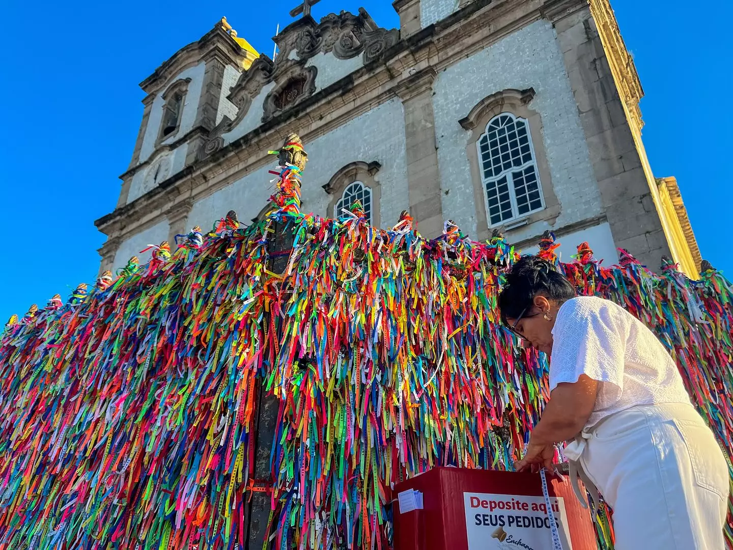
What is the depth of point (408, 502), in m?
2.40
